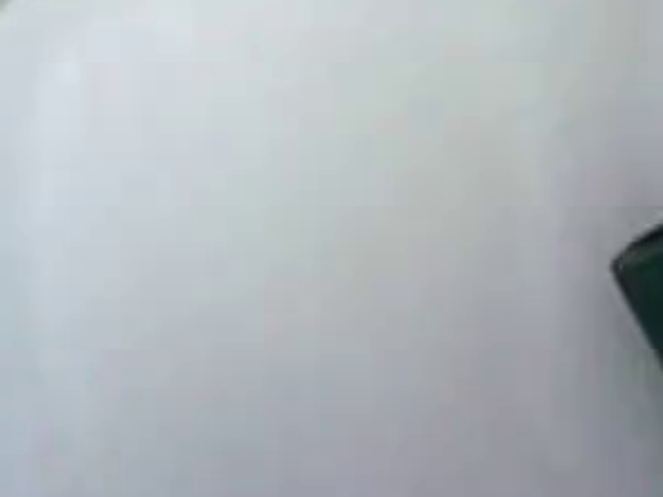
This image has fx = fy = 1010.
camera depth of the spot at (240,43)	9 inches
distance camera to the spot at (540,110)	9 inches
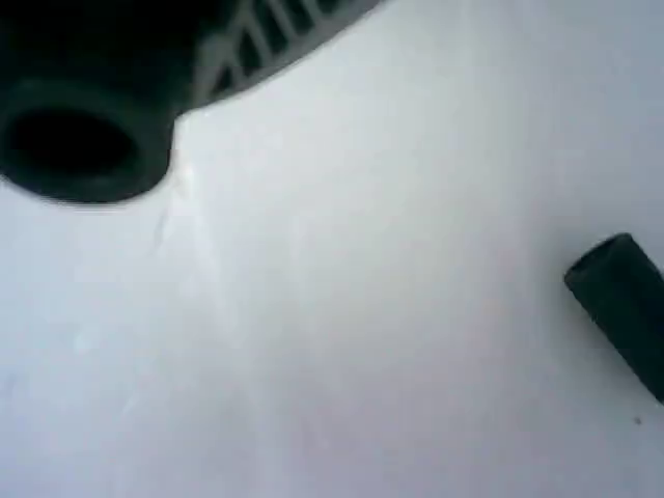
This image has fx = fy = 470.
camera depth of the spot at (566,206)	9 inches
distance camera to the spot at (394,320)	9 inches
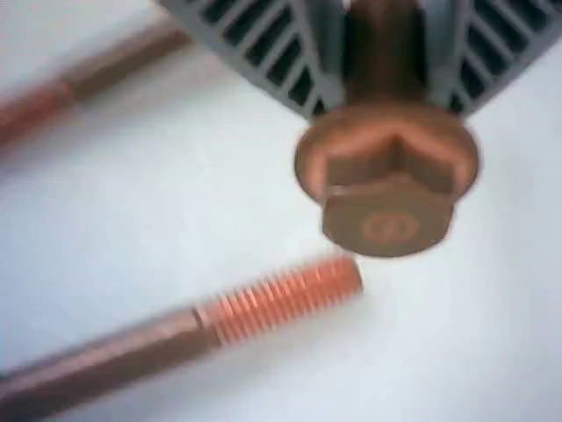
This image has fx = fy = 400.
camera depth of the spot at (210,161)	7 inches
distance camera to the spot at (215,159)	7 inches
